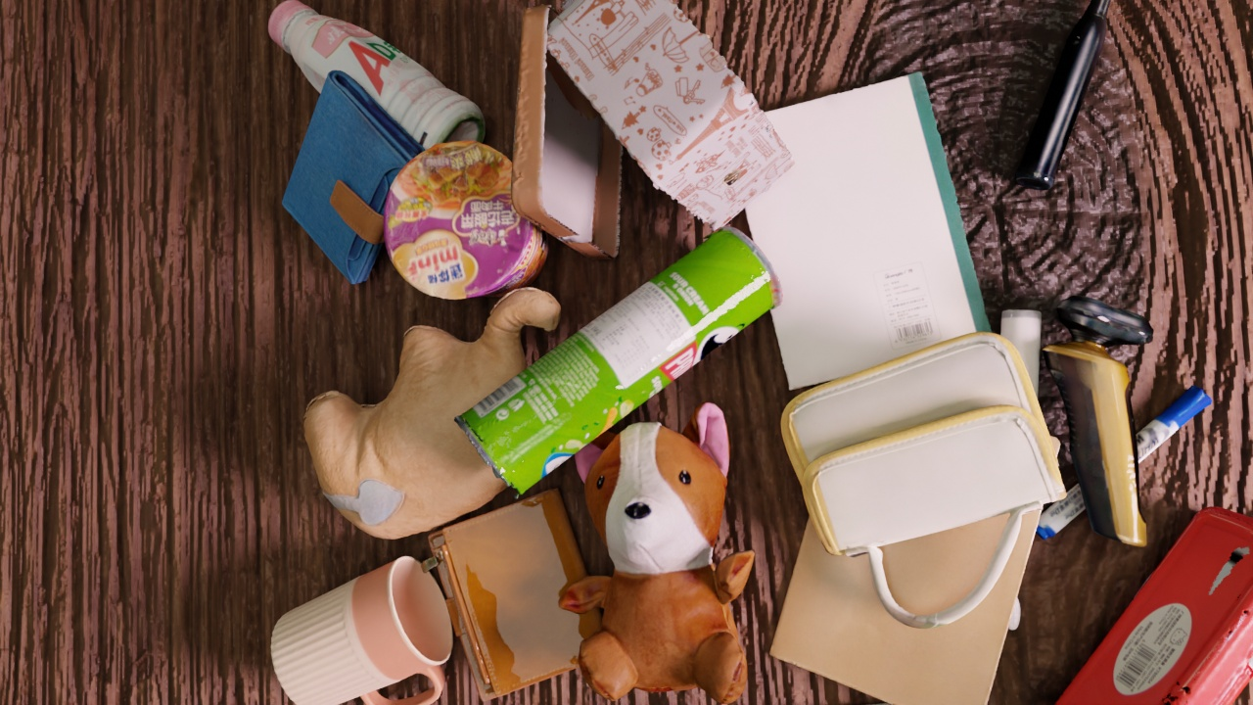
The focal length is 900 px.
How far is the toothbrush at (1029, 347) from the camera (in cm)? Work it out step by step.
Edge pixels: (1017, 309), (1017, 629)
Physical size parallel to the image plane ≈ 22.3 cm
Size in the image = 629 - 309 = 320 px
Distance = focal length * physical size / size in the image = 900 * 22.3 / 320 = 62.7 cm
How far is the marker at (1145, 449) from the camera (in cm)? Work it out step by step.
Edge pixels: (1036, 534), (1205, 392)
Physical size parallel to the image plane ≈ 15.1 cm
Size in the image = sqrt((1205 - 1036)^2 + (534 - 392)^2) = 221 px
Distance = focal length * physical size / size in the image = 900 * 15.1 / 221 = 61.5 cm
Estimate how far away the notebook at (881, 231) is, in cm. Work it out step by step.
Edge pixels: (821, 96), (889, 359)
Physical size parallel to the image plane ≈ 20.1 cm
Size in the image = sqrt((889 - 821)^2 + (359 - 96)^2) = 272 px
Distance = focal length * physical size / size in the image = 900 * 20.1 / 272 = 66.5 cm
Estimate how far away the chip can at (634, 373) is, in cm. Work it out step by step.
Edge pixels: (483, 460), (765, 258)
Physical size parallel to the image plane ≈ 24.1 cm
Size in the image = sqrt((765 - 483)^2 + (460 - 258)^2) = 347 px
Distance = focal length * physical size / size in the image = 900 * 24.1 / 347 = 62.5 cm
